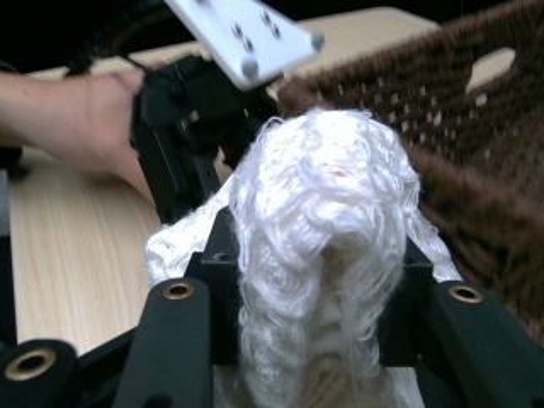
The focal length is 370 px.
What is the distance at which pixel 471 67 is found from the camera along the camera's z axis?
22.3 centimetres

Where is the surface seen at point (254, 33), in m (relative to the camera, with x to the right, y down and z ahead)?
(-0.008, -0.074, 0.160)

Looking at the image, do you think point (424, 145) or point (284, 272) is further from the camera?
point (424, 145)

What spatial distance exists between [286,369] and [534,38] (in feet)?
1.00

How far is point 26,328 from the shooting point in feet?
0.64

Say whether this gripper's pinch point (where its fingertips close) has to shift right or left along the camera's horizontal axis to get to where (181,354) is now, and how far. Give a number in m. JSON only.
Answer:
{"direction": "left", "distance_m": 0.019}

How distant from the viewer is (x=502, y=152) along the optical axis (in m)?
0.31

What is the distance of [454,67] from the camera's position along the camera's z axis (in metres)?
0.21

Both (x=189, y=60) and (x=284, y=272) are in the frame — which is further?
(x=189, y=60)

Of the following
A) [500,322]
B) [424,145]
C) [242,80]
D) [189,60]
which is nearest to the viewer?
[500,322]

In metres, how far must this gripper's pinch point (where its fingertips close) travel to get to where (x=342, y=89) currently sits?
0.07

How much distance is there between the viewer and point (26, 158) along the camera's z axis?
30.9 cm

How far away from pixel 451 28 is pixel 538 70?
0.17m

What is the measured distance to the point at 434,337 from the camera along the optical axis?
0.227 ft

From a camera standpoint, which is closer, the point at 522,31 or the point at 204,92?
the point at 204,92

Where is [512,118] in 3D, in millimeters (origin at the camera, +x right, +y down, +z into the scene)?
(214, -77, 332)

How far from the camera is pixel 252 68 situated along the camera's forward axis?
14.7 cm

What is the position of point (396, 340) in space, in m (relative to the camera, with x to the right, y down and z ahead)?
(0.026, 0.029, 0.077)

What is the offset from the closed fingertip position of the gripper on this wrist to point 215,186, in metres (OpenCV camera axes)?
(-0.036, -0.016, 0.079)

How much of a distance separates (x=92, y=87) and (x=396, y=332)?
0.21m

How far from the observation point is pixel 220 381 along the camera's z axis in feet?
0.27

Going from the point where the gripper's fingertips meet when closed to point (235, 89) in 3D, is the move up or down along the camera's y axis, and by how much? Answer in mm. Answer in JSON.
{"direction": "up", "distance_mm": 67}

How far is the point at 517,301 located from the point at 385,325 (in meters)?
0.05

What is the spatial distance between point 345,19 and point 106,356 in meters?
0.63

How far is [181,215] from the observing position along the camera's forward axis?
177mm

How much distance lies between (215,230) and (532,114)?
38.5cm

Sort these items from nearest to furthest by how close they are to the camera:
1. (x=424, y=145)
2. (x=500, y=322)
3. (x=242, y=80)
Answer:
(x=500, y=322)
(x=242, y=80)
(x=424, y=145)
